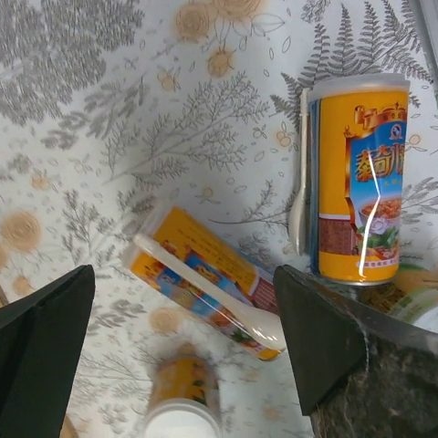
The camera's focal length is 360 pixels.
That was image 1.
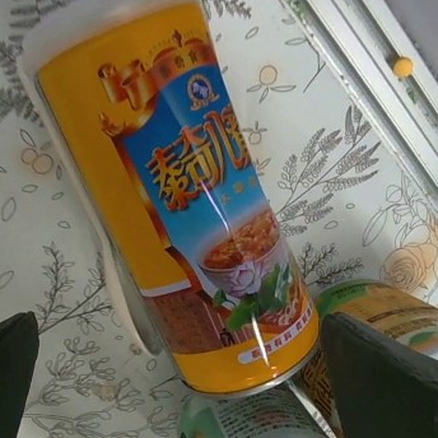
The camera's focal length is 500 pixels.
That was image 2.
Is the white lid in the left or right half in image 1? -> right
